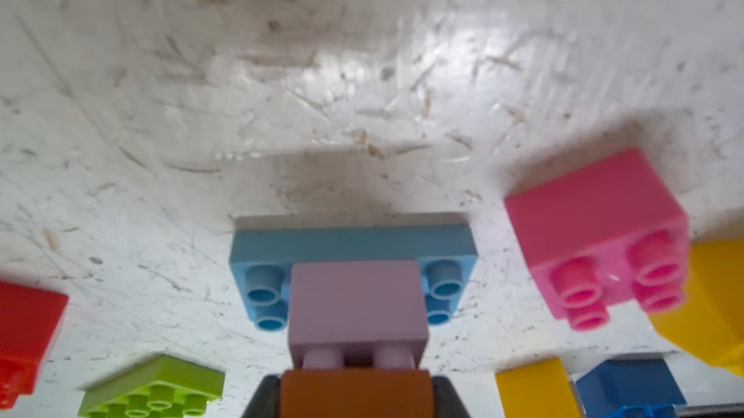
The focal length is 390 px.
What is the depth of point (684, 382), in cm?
21.3
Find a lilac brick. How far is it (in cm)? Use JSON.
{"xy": [360, 311], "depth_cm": 8.8}
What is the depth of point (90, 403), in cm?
17.3
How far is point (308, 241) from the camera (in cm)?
9.9
